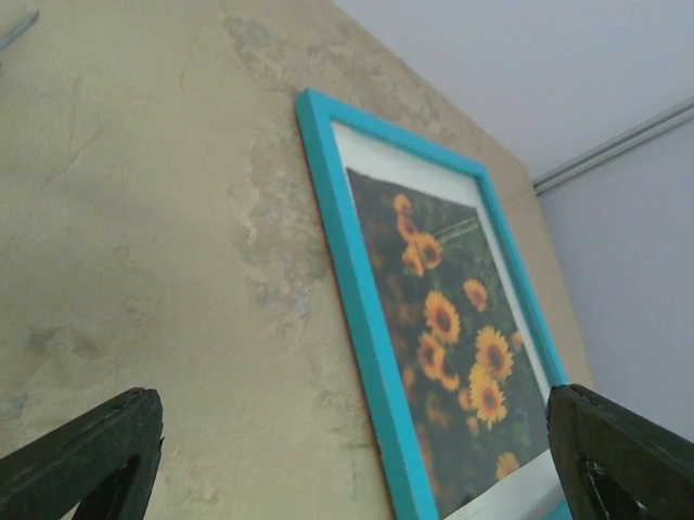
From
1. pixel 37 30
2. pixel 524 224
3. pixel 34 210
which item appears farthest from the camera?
pixel 524 224

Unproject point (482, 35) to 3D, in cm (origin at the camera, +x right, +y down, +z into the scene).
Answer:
(18.7, -31.8, 59.0)

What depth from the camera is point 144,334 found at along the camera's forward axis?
226 millimetres

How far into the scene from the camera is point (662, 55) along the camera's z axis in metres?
0.633

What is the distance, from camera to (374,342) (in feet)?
1.015

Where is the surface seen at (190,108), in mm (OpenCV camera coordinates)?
(-115, -111, 307)

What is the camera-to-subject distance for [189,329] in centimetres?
24.3

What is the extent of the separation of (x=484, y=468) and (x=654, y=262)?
0.545 metres

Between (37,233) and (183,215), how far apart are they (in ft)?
0.264

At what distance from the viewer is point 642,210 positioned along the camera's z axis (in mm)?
739

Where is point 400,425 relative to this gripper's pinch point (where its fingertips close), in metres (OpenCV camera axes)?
(0.035, 0.081, 0.200)

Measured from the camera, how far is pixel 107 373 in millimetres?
206

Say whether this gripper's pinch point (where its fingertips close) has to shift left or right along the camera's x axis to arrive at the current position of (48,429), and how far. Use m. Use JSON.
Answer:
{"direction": "left", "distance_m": 0.132}

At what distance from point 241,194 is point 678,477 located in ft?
0.950

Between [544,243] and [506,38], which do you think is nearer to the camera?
[506,38]

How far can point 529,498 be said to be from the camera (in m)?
0.404

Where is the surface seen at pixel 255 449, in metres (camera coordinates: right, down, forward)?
(-0.054, 0.108, 0.243)

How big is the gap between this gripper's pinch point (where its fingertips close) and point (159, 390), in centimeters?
16.3

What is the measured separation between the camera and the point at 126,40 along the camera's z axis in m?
0.291

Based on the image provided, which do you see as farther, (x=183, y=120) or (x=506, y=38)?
(x=506, y=38)

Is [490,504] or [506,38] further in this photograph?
[506,38]

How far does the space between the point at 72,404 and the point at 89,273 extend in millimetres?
66

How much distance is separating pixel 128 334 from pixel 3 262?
6.4cm

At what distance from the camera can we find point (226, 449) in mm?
232

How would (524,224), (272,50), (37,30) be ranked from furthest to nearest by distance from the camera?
(524,224) → (272,50) → (37,30)

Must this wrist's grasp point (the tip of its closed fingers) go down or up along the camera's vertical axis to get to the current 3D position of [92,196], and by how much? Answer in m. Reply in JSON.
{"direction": "up", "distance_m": 0.070}

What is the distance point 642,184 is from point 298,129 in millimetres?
678
